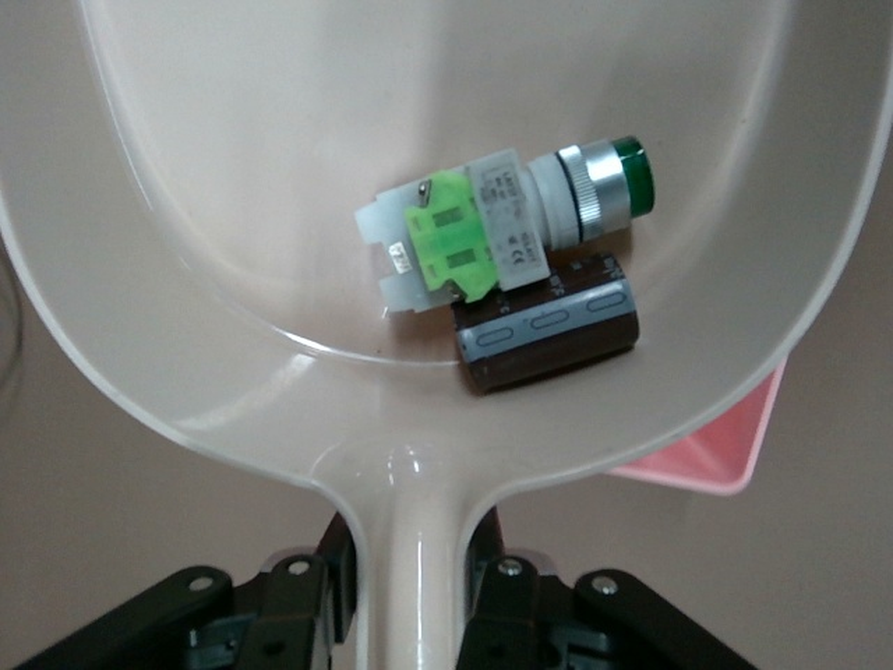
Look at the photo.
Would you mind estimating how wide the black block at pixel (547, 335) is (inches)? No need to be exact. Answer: 1 in
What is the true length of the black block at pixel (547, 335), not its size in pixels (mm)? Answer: 58 mm
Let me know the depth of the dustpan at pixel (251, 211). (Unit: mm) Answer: 187 mm
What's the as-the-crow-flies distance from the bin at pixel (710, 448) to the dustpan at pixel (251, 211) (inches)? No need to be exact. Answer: 12 in
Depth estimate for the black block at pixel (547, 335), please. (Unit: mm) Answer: 174 mm
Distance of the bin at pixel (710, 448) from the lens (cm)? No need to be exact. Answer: 34 cm
